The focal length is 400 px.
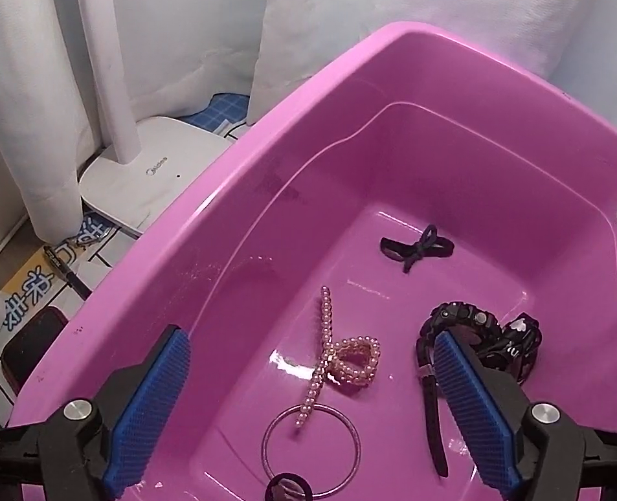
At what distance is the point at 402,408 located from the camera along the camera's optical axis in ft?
0.964

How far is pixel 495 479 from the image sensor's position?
0.066 meters

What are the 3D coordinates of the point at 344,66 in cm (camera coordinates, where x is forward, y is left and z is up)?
(20.6, -2.0, 10.3)

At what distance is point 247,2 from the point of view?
0.376 meters

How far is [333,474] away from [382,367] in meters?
0.095

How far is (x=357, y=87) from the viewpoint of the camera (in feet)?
0.735

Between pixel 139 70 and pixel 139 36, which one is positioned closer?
pixel 139 36

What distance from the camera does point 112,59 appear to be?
0.278 metres

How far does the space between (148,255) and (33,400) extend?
0.066 m

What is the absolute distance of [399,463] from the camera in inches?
10.65

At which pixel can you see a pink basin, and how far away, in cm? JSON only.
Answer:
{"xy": [557, 156], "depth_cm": 26.3}

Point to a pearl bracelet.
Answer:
(345,358)

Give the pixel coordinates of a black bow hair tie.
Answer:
(416, 245)

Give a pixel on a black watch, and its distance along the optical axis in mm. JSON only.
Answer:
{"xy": [480, 338], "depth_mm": 281}

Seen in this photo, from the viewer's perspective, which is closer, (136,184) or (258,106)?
(136,184)

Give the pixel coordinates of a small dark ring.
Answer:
(287,495)

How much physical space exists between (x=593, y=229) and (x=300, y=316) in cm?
26.2

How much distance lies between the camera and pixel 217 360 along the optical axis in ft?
0.740

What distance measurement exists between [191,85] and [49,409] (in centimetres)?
38.5

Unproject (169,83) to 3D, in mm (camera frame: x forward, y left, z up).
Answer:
(373, 146, 173)

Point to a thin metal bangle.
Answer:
[311, 450]

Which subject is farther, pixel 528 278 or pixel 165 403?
pixel 528 278

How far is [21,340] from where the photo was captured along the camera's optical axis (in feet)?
0.892
